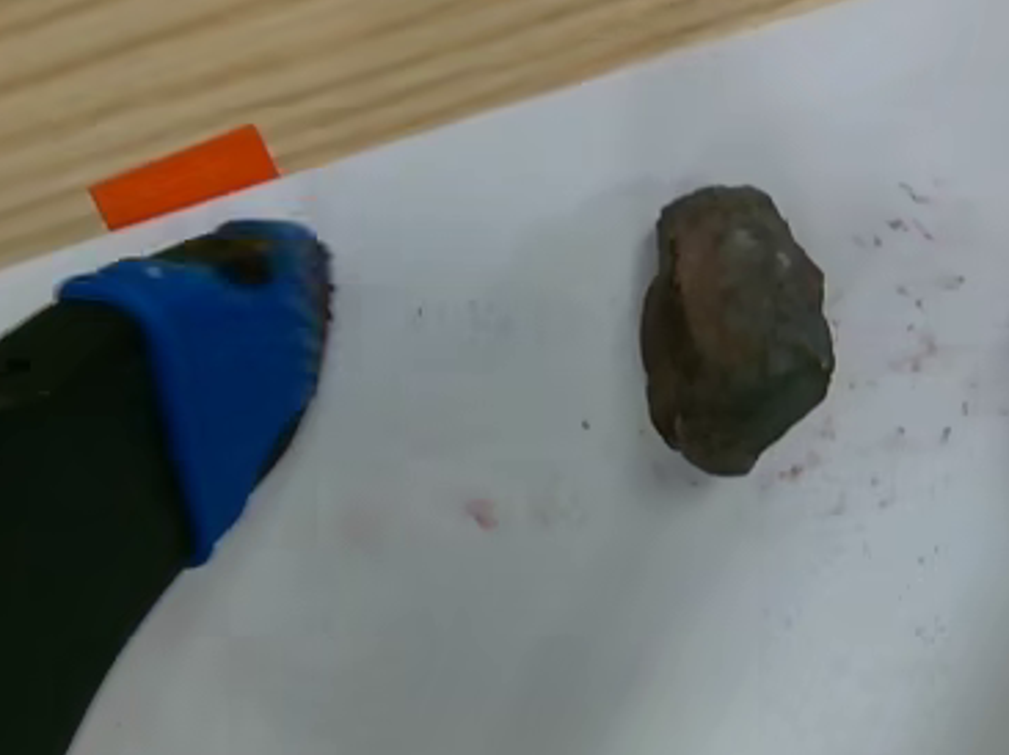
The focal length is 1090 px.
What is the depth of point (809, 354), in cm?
10.4
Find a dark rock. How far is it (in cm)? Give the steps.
Position in the image: (737, 343)
Edges: (718, 187), (751, 466)
Size in the image = √((751 − 718)² + (466 − 187)²) = 281 px
True size ≈ 2.8 cm
Distance = focal length × true size / size in the image = 1090 × 2.8 / 281 = 10.9 cm
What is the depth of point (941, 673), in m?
0.133
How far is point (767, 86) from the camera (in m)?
0.117
